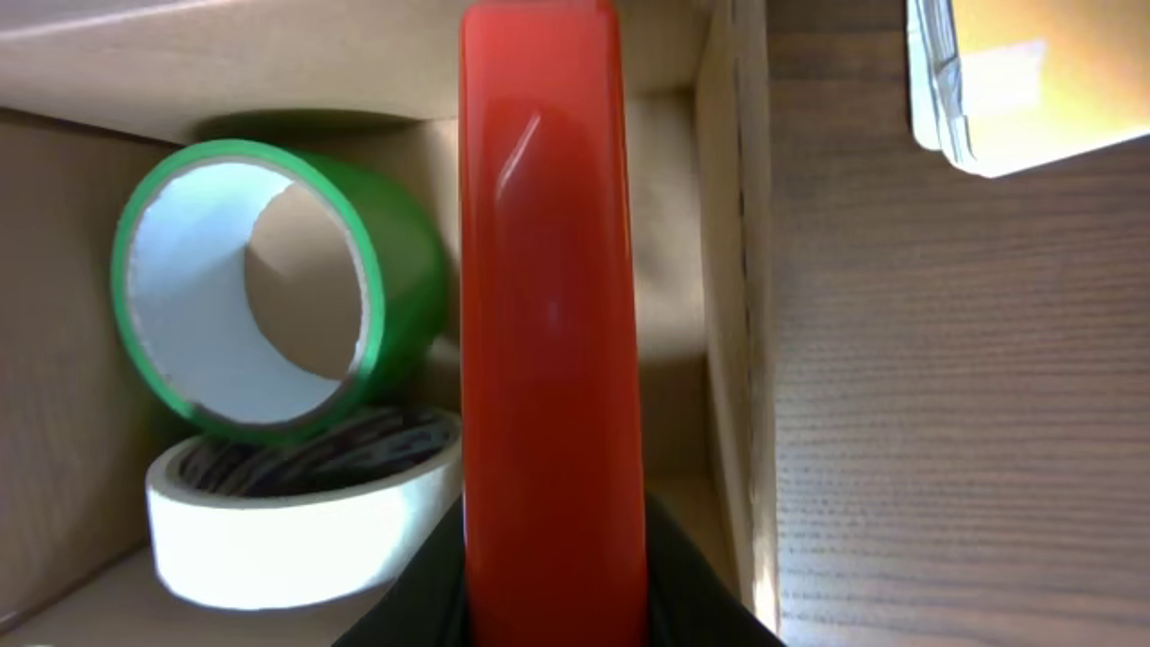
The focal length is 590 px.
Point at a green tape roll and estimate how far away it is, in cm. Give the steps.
Position in the image: (218, 371)
Edges: (245, 441), (306, 155)
Apparent size = √((306 - 245)² + (441 - 155)²) = 292 px
Real size ≈ 8.7 cm
Distance = focal length × real size / apparent size = 590 × 8.7 / 292 = 17.6 cm
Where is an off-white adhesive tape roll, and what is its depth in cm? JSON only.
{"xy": [290, 527], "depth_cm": 13.4}
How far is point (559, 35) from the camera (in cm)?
7.4
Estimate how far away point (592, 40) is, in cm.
7.4
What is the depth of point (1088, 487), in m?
0.187
